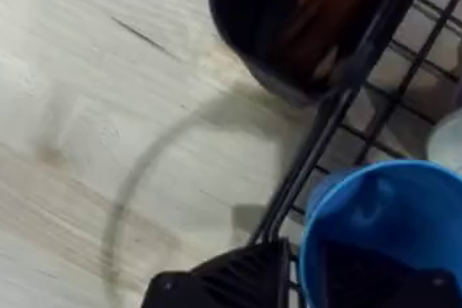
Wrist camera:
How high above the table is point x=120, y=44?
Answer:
0.0 cm
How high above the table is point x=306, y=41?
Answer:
8.1 cm
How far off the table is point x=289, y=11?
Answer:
7.7 cm
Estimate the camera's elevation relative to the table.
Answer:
29.3 cm
